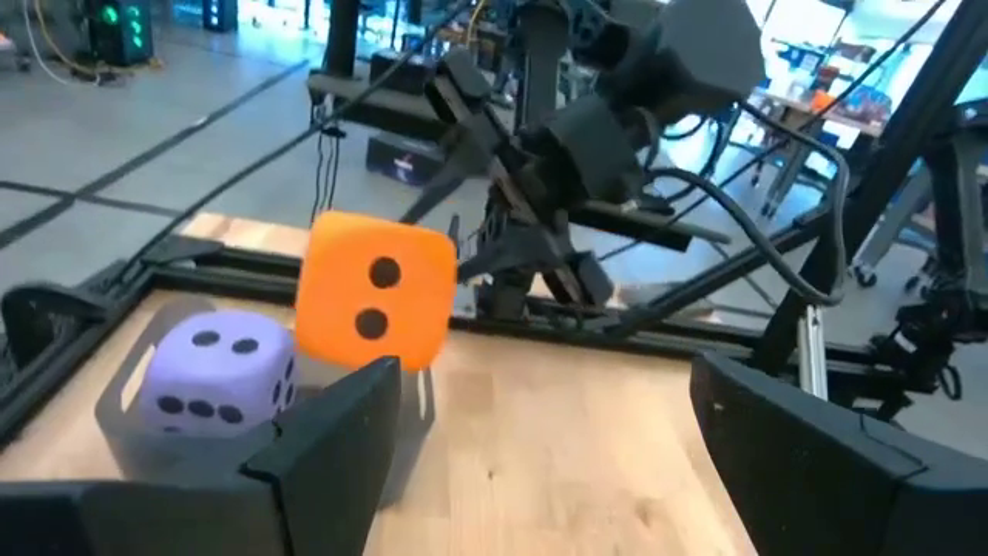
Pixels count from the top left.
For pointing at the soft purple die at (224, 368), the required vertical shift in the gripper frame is down.
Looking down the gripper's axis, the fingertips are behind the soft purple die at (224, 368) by 19 cm.
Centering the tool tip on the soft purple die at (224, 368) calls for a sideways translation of 19 cm to the left.
